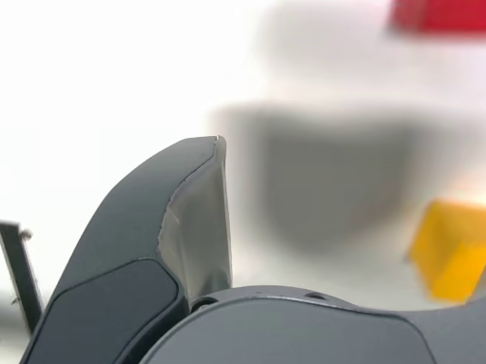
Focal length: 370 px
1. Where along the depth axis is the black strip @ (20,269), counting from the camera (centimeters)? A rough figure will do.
29
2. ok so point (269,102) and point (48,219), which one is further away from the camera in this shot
point (48,219)
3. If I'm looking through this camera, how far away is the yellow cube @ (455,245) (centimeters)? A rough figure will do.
20
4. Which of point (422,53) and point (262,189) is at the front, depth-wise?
point (422,53)
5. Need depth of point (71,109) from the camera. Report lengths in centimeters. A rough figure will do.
21
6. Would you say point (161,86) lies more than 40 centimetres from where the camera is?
No
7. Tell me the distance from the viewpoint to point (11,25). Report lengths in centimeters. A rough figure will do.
19
